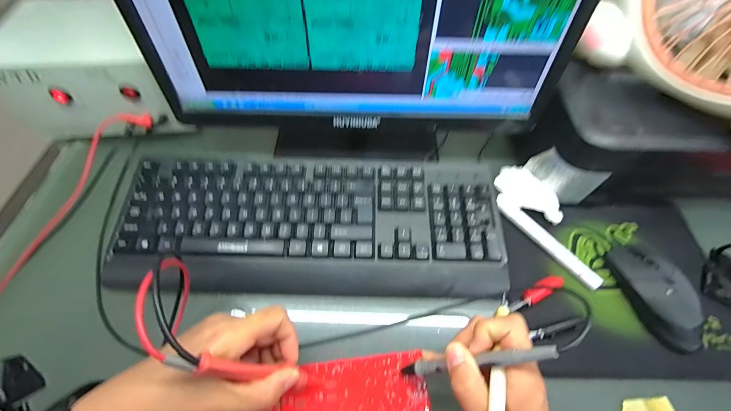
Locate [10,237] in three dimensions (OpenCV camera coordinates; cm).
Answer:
(-40.9, 3.7, 36.3)

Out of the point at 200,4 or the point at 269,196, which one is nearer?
the point at 200,4

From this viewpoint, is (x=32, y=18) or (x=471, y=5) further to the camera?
(x=32, y=18)

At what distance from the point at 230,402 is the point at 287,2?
32.9cm

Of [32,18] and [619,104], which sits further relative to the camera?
[32,18]

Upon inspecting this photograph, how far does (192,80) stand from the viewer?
1.127 feet

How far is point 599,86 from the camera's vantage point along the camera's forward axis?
13.65 inches

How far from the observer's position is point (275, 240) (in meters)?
0.34

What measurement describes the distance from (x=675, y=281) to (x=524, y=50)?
28.1 centimetres

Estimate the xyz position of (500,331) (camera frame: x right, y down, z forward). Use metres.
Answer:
(0.094, 0.088, 0.219)

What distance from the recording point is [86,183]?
1.247ft

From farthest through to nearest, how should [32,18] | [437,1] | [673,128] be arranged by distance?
[32,18] > [673,128] > [437,1]

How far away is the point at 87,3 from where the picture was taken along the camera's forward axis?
43.5cm

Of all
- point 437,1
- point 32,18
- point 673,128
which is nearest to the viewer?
point 437,1

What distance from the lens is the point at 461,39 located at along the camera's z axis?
1.016 ft

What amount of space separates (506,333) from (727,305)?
324 mm

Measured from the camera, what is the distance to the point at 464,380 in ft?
0.70

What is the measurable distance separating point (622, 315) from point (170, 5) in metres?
0.55

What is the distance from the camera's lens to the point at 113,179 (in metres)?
0.40

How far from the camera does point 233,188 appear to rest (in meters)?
0.37

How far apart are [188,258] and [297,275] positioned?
11.6 cm

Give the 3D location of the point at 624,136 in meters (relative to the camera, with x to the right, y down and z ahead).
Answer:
(0.258, -0.068, 0.313)

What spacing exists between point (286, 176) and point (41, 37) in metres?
0.37
